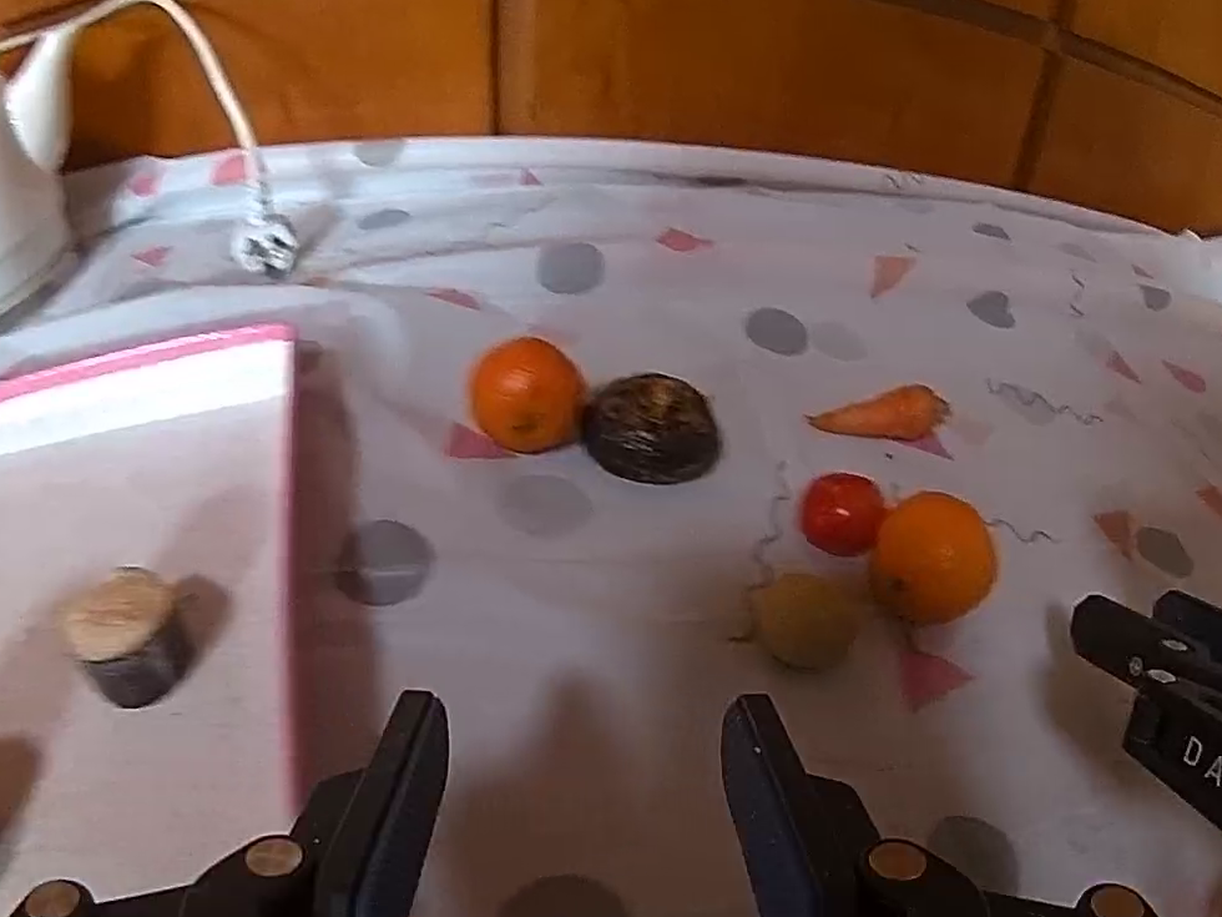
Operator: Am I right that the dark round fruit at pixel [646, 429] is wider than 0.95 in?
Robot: yes
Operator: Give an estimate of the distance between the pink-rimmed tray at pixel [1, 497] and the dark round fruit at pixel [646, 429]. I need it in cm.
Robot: 24.3 cm
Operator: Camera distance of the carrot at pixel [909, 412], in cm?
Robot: 28.2 cm
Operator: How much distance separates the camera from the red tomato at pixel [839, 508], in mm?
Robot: 232 mm
